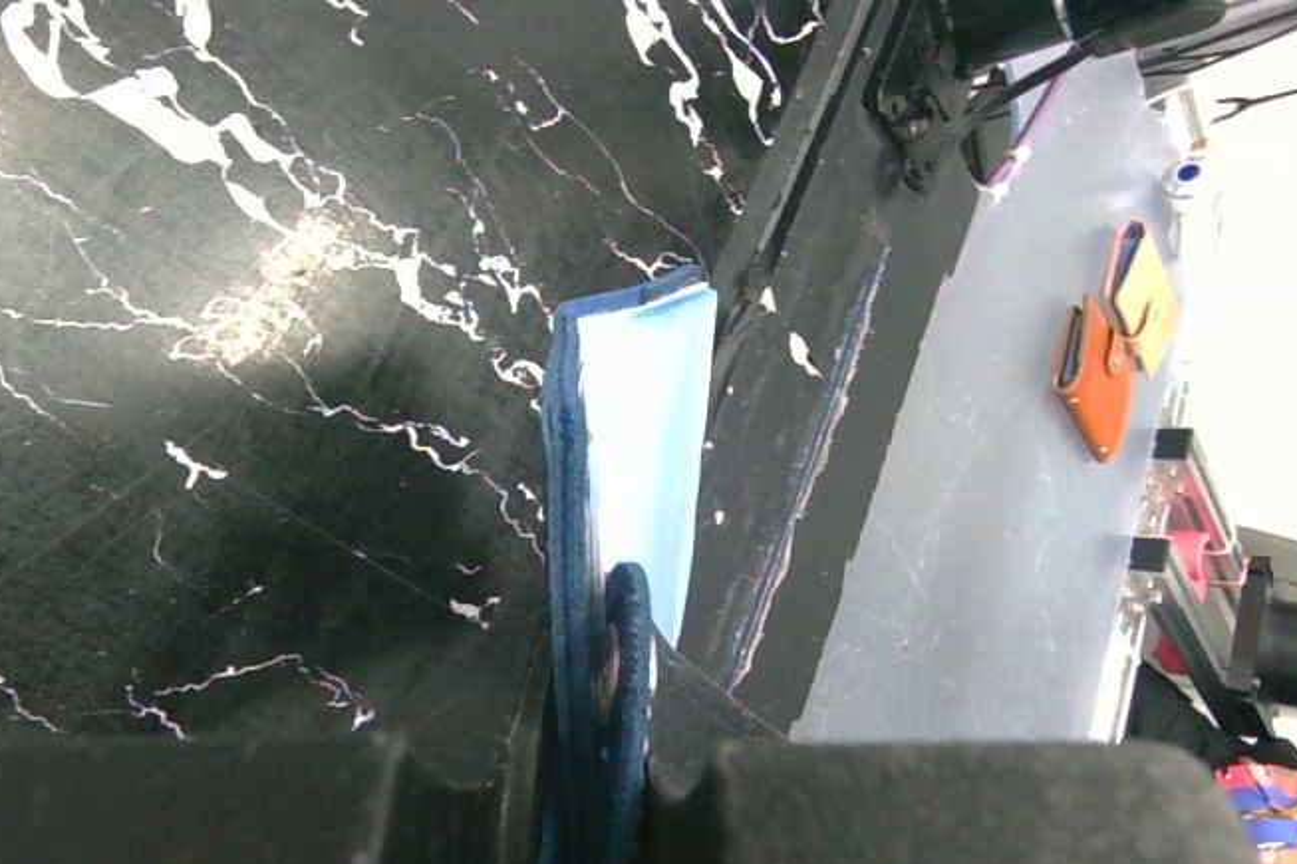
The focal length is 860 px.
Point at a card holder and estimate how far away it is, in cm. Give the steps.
Location: (1093, 368)
Edge pixels: (1085, 442), (1100, 308)
Size in pixels = sqrt((1100 - 1085)^2 + (442 - 308)^2) = 135 px
Physical size: about 9.6 cm
Depth = focal length * physical size / size in pixels = 860 * 9.6 / 135 = 61.2 cm
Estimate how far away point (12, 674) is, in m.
0.189
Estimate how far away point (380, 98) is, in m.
0.244
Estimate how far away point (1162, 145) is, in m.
0.724
